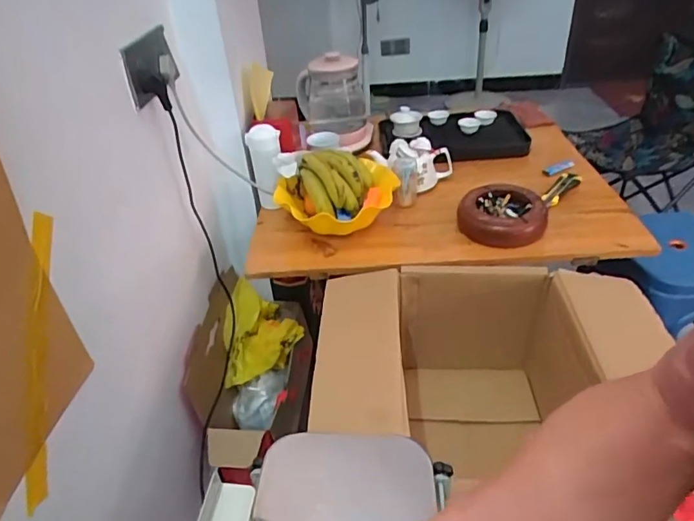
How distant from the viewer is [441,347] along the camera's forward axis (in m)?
1.002

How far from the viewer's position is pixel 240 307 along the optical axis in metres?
1.159

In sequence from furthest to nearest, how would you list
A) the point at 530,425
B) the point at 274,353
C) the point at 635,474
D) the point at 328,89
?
the point at 328,89
the point at 274,353
the point at 530,425
the point at 635,474

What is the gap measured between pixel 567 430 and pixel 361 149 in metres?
1.047

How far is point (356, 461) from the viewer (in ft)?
1.580

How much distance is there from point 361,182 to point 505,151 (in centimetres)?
49.1

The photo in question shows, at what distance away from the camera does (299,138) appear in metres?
1.201

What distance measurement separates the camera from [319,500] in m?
0.467

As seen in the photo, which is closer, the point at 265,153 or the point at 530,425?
the point at 530,425

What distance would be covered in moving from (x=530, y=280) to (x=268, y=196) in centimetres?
53.6

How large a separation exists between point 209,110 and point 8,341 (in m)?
0.594

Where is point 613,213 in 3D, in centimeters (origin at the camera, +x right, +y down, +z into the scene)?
(55.3, -9.7, 106.8)

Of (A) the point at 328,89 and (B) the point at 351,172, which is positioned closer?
(B) the point at 351,172

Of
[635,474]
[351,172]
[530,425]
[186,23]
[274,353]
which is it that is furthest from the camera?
[274,353]

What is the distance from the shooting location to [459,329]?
970mm

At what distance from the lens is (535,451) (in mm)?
365

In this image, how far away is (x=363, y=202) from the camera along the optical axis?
1.060 meters

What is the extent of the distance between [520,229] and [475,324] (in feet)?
0.645

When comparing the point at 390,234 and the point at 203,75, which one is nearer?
the point at 203,75

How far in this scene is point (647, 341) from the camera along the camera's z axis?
862 millimetres

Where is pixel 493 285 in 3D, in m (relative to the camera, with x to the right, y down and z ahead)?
(0.257, 0.045, 0.900)

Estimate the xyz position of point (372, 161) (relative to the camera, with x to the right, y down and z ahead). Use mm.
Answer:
(54, -214, 1105)

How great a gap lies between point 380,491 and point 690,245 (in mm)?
1025
